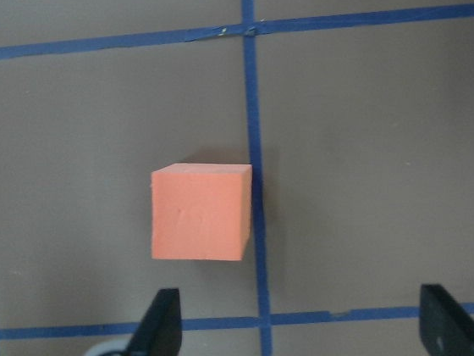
the orange block left/right from fingers: 2.2in left.
TCP advance needed to reach the orange block: 4.0in.
